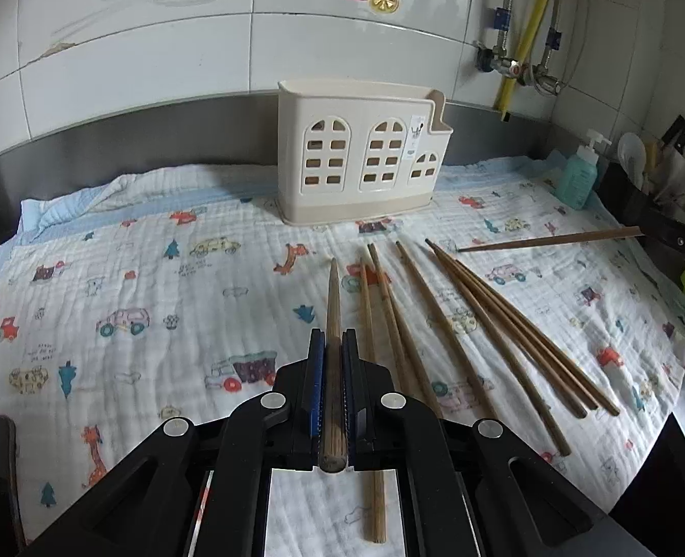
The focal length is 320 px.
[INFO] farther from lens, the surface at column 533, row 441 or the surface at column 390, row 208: The surface at column 390, row 208
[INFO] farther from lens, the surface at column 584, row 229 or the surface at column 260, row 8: The surface at column 584, row 229
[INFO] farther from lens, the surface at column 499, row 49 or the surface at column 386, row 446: The surface at column 499, row 49
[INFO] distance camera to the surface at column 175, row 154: 33.6 centimeters
